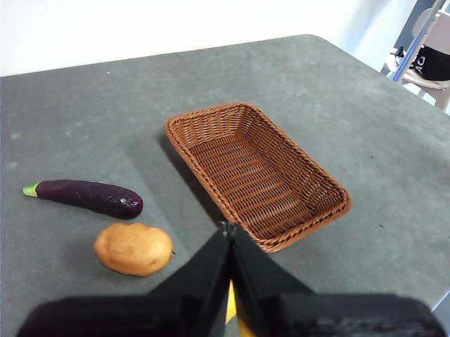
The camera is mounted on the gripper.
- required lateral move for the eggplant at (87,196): left
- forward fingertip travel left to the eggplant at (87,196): 29.1 cm
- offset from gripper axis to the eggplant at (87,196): left by 20.0 cm, down by 12.2 cm
